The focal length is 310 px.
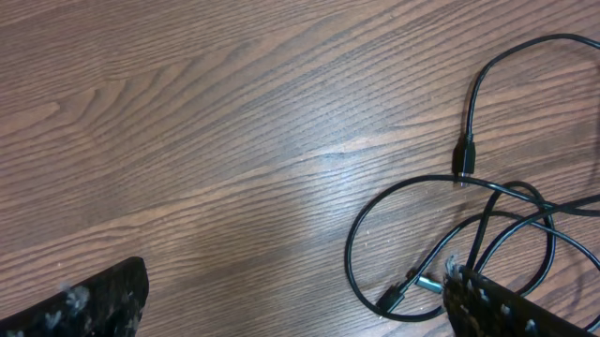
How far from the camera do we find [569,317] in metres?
0.264

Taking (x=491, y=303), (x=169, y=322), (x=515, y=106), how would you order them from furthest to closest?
(x=515, y=106)
(x=169, y=322)
(x=491, y=303)

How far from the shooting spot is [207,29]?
289mm

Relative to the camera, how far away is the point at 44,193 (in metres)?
0.273

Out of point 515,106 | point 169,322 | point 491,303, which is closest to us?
point 491,303

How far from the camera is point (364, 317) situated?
10.35 inches

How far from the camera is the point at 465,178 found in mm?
272

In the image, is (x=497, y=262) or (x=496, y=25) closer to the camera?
(x=497, y=262)

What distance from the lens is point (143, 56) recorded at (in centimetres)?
28.6

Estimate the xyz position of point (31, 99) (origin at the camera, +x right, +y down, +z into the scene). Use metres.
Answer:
(-0.252, -0.065, 0.282)

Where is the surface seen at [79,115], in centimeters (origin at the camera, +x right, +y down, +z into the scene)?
(-20.6, -5.0, 28.0)

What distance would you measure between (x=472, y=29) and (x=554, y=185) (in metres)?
0.165

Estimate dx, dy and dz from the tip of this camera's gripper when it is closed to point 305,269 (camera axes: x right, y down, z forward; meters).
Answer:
(0.005, 0.054, 0.172)

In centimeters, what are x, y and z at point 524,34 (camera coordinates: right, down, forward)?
(21.5, -13.0, 29.1)

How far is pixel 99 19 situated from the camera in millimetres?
290

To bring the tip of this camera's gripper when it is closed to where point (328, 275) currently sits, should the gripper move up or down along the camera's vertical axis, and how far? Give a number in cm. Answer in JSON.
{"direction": "down", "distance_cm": 6.0}

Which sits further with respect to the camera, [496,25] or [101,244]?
[496,25]

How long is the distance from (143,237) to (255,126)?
0.458 ft

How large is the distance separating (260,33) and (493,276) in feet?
1.010

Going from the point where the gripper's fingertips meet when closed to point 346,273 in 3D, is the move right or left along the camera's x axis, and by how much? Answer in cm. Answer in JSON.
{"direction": "right", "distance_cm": 4.1}

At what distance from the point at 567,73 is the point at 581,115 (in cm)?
4.2

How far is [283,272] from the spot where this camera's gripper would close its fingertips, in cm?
18.1

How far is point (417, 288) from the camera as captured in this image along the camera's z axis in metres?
0.266

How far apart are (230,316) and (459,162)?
244mm

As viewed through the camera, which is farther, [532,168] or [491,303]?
[532,168]

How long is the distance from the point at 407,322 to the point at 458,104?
203 mm

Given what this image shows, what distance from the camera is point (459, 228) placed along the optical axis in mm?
269
